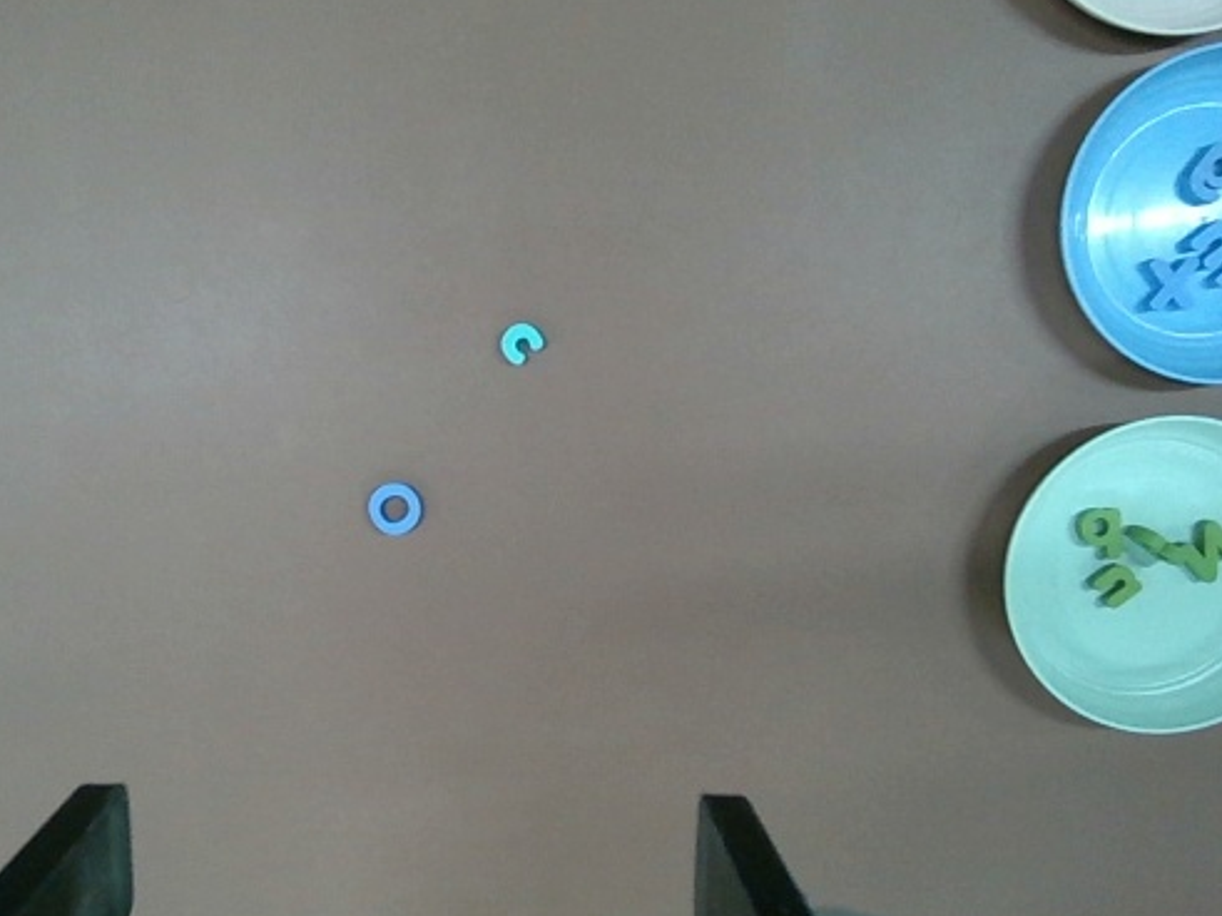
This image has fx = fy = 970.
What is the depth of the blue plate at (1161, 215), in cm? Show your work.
Real size ≈ 17.9 cm
Opposite edges: (1162, 65), (1162, 372)
Size in pixels = 372 − 65 = 307 px
Depth = focal length × real size ÷ size in pixels = 970 × 17.9 ÷ 307 = 56.6 cm
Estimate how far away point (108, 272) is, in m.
0.607
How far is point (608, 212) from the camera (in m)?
0.595
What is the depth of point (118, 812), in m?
0.147
